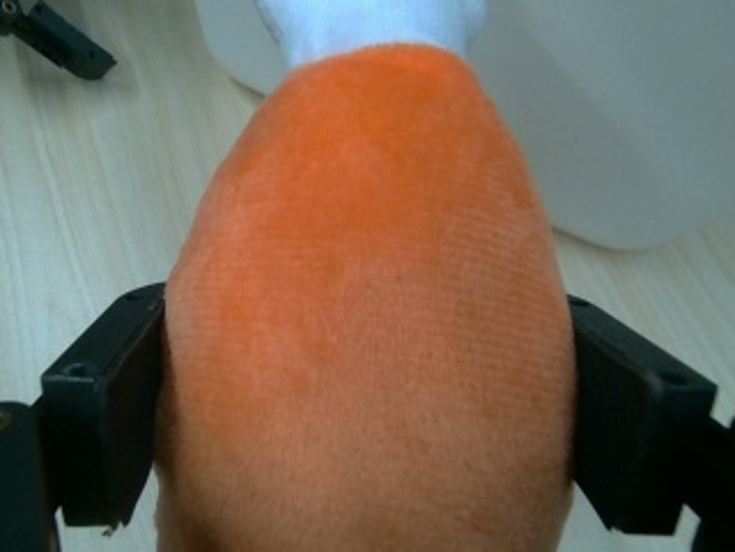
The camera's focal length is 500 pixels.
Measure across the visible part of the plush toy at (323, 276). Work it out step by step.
Physical span: about 6.1 cm
Edges: (173, 276), (559, 276)
Span in the image = 559 - 173 = 386 px
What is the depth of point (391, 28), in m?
0.08
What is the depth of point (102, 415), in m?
0.06
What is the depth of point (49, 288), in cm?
22.3
